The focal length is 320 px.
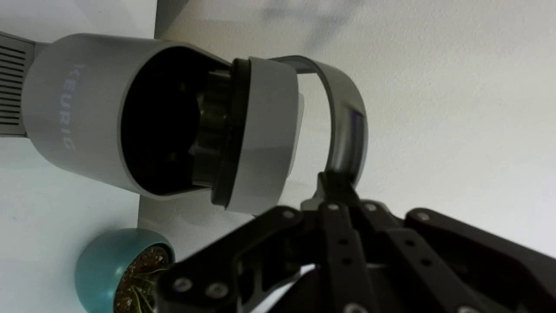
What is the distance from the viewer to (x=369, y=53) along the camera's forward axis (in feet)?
2.184

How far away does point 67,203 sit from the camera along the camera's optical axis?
47.7cm

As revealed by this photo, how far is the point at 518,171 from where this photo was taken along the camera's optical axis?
58.7 centimetres

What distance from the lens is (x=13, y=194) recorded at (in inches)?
16.04

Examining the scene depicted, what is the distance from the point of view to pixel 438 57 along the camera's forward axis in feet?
2.031

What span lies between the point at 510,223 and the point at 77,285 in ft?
2.475

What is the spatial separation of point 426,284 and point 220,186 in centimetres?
13.9

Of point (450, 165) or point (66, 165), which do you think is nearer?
point (66, 165)

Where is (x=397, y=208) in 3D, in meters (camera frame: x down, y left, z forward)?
(0.106, -0.249, 0.666)

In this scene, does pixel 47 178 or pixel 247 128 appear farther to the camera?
pixel 47 178

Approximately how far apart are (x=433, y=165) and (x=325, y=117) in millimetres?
241

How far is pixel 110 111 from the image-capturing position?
181 millimetres

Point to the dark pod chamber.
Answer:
(163, 117)

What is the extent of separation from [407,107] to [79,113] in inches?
23.54

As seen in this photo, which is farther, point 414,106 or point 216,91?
point 414,106

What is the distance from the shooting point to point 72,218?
49.0 centimetres

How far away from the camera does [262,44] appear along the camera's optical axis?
752mm

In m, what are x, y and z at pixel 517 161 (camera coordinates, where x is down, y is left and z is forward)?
(0.006, -0.439, 0.586)
